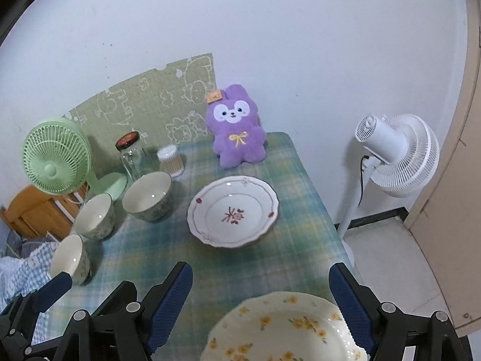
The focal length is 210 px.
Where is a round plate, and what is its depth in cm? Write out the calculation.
Pixel: (234, 209)
Opposite edges: (187, 212), (277, 212)
Size in the image = 277 - 187 = 90 px
Actual size ≈ 17.3 cm
Depth = focal length * actual size / size in the image = 210 * 17.3 / 90 = 40.4 cm
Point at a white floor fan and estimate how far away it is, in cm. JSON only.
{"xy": [401, 143], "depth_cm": 48.1}
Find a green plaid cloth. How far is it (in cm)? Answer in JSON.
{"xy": [294, 256], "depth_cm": 33.9}
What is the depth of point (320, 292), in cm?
29.2
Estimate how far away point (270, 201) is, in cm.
39.0
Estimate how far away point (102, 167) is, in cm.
56.8
